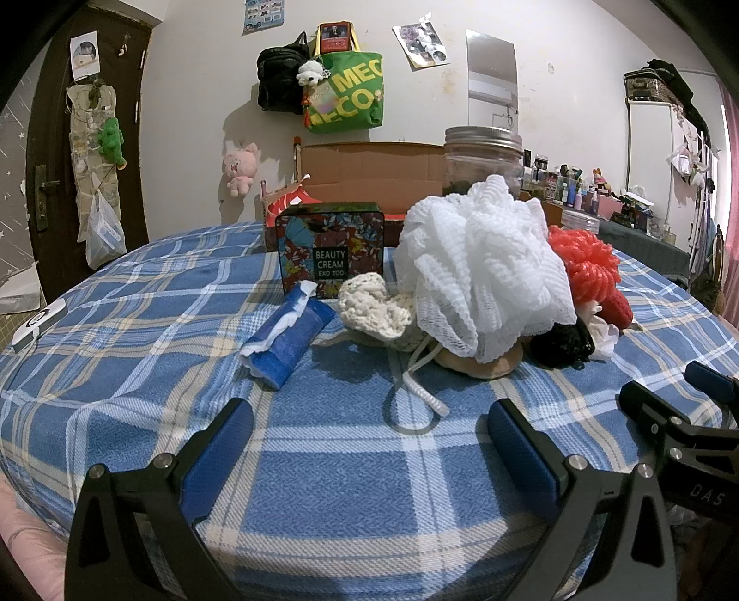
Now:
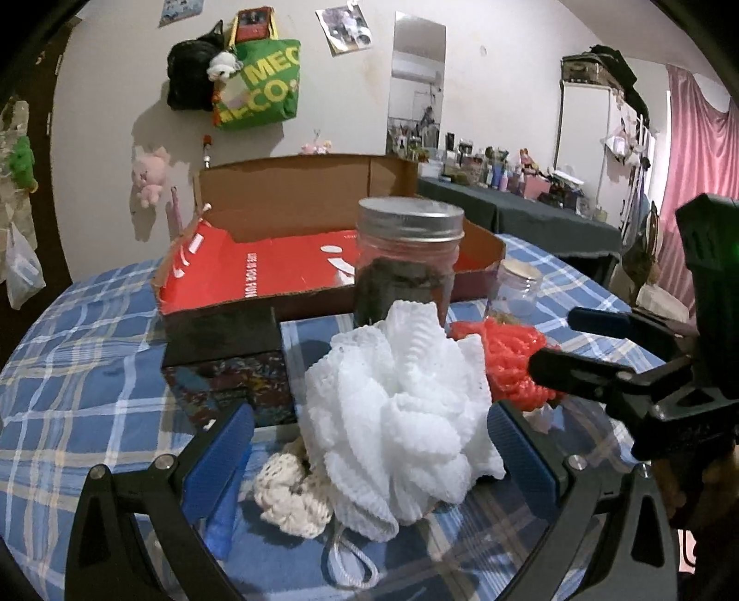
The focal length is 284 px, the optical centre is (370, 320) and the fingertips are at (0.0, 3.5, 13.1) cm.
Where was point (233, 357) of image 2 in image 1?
[343, 212]
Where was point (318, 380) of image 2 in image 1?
[415, 212]
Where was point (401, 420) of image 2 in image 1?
[482, 221]
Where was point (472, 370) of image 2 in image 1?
[536, 220]
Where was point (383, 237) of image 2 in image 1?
[462, 142]
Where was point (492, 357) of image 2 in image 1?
[555, 240]
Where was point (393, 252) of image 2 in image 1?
[470, 155]
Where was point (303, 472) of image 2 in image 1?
[389, 295]
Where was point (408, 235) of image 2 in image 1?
[481, 140]
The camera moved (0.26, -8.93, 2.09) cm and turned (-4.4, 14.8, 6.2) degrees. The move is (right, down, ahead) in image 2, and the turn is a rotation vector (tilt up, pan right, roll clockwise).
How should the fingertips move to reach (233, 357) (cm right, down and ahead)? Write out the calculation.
Match in image 1: (343, 212)
Lens distortion: small
Corrected for the turn = (343, 212) rotated by (4.4, -14.8, -6.2) degrees = (249, 186)
Shift in y = 186 - 357 = -171 px
Pixels from centre = 186 - 320 = -134 px
Depth = (focal length * move down - pixels from centre * move ahead) / shift = (284 * (-8.93) - (-134) * 2.09) / (-171) = (-2536.12 - (-280.06)) / (-171) = -2256.06 / (-171) = 13.2 cm
Right of the camera ~ -6.9 cm
Down from the camera ~ 1.8 cm
Offset = (right, down, depth) - fingertips = (-6.9, 1.8, 13.2) - (0.0, 3.5, 13.1) = (-6.9, -1.7, 0.1) cm
Between the fingers? no
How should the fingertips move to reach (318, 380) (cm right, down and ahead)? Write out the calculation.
Match in image 1: (415, 212)
Lens distortion: small
Corrected for the turn = (415, 212) rotated by (4.4, -14.8, -6.2) degrees = (328, 186)
Shift in y = 186 - 380 = -194 px
Pixels from centre = 186 - 320 = -134 px
Depth = (focal length * move down - pixels from centre * move ahead) / shift = (284 * (-8.93) - (-134) * 2.09) / (-194) = (-2536.12 - (-280.06)) / (-194) = -2256.06 / (-194) = 11.6 cm
Right of the camera = (x - centre x) * depth / focal length = (318 - 370) * 11.6 / 284 = -2.1 cm
Down from the camera = (y - centre y) * depth / focal length = (380 - 320) * 11.6 / 284 = 2.5 cm
Offset = (right, down, depth) - fingertips = (-2.1, 2.5, 11.6) - (0.0, 3.5, 13.1) = (-2.1, -1.0, -1.5) cm
Between the fingers? maybe
